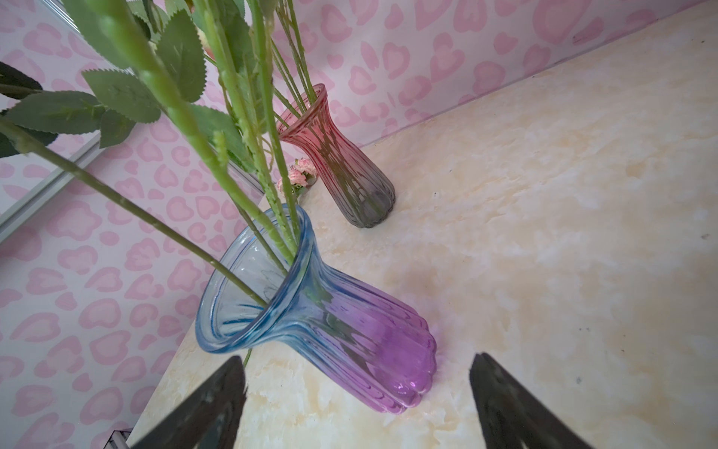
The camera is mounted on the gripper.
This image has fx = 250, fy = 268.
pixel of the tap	Tap not found.
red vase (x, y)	(x=350, y=167)
